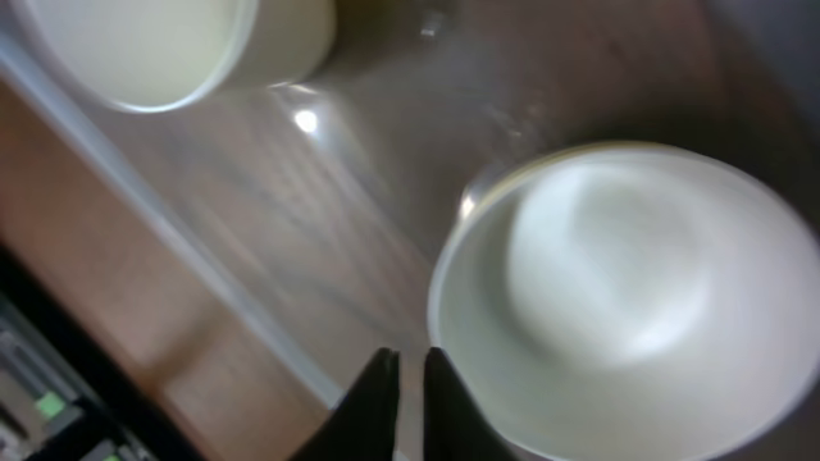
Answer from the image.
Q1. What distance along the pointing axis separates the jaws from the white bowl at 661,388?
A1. Along the gripper's pointing direction, the white bowl at 661,388 lies ahead of the fingertips by 6.4 centimeters.

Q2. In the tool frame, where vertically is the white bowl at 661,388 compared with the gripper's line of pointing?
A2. In the tool frame, the up-or-down offset from the tool line to the white bowl at 661,388 is 6.8 centimeters down.

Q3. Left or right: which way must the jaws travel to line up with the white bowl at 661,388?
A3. To grasp the white bowl at 661,388, the jaws have to slide right.

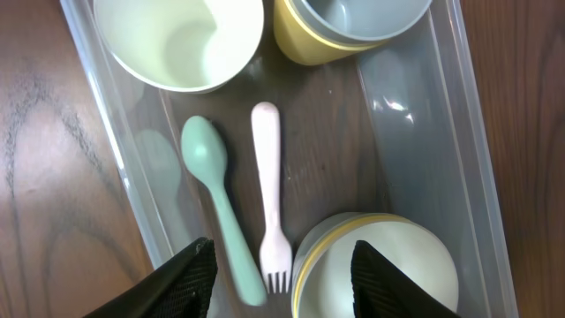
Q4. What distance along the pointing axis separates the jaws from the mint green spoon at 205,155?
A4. Along the gripper's pointing direction, the mint green spoon at 205,155 lies ahead of the fingertips by 11.0 centimeters.

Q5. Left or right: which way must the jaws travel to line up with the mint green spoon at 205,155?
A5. To grasp the mint green spoon at 205,155, the jaws have to slide left.

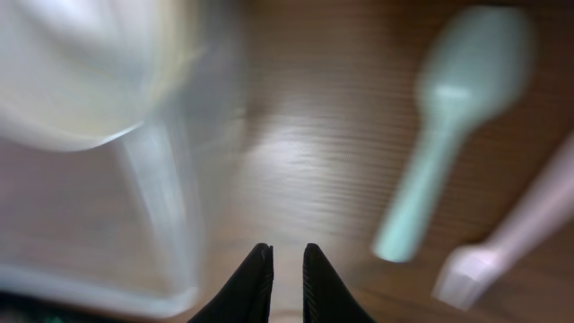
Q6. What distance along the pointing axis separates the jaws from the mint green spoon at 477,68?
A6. Along the gripper's pointing direction, the mint green spoon at 477,68 lies ahead of the fingertips by 7.0 centimeters.

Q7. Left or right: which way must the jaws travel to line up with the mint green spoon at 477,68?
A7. To grasp the mint green spoon at 477,68, the jaws have to slide right.

